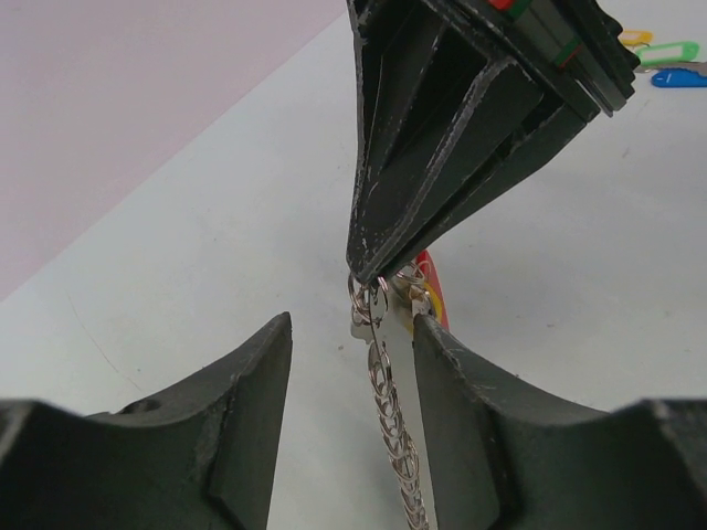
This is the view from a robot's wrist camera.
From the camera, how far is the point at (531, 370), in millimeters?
~258 mm
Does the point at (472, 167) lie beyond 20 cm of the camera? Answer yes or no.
No
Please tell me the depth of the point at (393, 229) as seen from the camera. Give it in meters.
~0.133 m
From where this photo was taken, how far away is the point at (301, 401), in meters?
~0.299 m
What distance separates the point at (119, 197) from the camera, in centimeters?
~59.7 cm
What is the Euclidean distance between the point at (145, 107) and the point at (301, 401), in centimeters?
~48.2 cm
